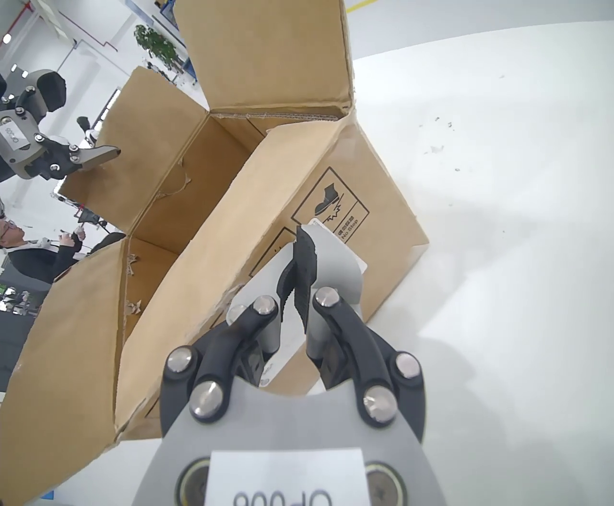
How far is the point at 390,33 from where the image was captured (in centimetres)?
136.5

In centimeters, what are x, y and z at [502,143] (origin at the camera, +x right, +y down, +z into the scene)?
(19.4, -9.5, 19.7)

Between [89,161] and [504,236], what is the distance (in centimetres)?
44.4

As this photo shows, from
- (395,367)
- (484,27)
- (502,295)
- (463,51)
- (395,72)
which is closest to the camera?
(395,367)

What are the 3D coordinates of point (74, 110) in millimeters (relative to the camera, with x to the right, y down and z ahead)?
(-4524, -2790, 4420)

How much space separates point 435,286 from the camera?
19.2cm

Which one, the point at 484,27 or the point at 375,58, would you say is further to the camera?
the point at 484,27

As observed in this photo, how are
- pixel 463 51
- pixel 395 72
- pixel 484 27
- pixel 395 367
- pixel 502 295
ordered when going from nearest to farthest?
pixel 395 367 → pixel 502 295 → pixel 463 51 → pixel 395 72 → pixel 484 27

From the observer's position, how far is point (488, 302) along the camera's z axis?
0.16 meters

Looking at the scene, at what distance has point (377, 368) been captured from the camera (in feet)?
0.21

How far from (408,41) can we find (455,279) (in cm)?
167.0

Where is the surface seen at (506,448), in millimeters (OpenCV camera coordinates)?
(135, 129, 126)

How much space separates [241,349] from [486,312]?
0.609 feet

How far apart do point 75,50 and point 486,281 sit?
722.8 centimetres

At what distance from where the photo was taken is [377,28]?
1.49 meters

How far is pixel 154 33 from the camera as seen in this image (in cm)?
432.1

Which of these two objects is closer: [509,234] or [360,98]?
[509,234]

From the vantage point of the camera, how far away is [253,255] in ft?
0.39

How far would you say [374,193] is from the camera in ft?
0.46

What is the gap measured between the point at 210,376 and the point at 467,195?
0.24 meters

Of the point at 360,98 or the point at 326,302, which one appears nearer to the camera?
the point at 326,302

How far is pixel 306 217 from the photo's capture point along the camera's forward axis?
0.12 metres

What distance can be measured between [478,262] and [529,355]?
2.84 inches
